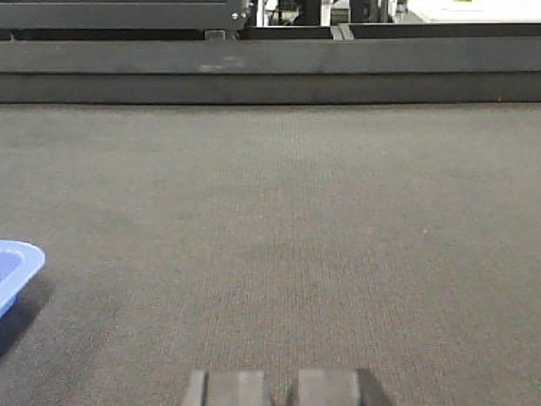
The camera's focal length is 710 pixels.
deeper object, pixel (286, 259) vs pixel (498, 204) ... Pixel (498, 204).
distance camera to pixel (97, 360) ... 40.4 cm.
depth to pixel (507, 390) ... 36.9 cm.
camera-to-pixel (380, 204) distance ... 62.7 cm.
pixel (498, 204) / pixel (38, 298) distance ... 38.5 cm.
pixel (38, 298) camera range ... 47.9 cm.
